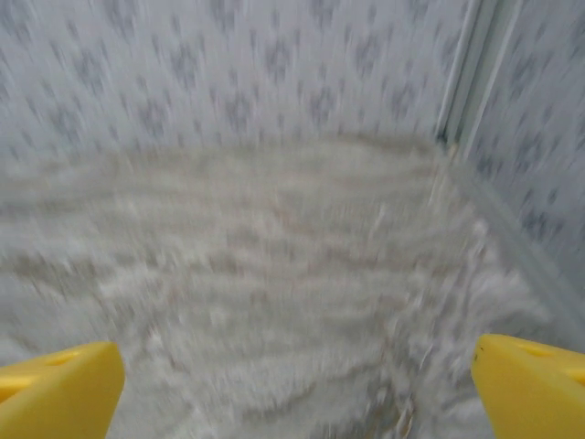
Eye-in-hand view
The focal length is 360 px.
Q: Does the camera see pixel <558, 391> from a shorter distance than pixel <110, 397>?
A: Yes.
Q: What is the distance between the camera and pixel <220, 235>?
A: 14.3 inches.
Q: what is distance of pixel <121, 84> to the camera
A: 17.6 inches.
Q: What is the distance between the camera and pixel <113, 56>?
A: 16.7 inches.
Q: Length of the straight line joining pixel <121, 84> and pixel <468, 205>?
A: 17.4 inches.
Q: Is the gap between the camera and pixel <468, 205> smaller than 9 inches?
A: No.
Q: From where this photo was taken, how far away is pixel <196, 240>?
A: 14.1 inches.
